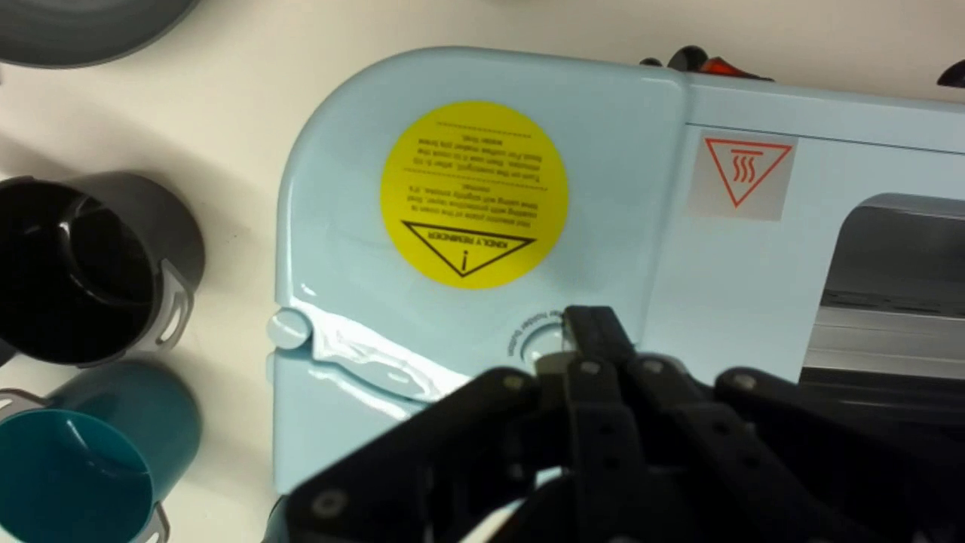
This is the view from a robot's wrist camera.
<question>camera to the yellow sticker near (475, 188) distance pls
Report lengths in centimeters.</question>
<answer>19.1 centimeters</answer>
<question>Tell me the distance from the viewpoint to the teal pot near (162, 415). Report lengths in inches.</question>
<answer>16.0 inches</answer>
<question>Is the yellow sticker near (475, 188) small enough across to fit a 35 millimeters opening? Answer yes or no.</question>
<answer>no</answer>
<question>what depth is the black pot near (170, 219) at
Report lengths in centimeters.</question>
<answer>36.1 centimeters</answer>
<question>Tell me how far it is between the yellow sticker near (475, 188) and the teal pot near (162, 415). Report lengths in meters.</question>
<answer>0.344 meters</answer>
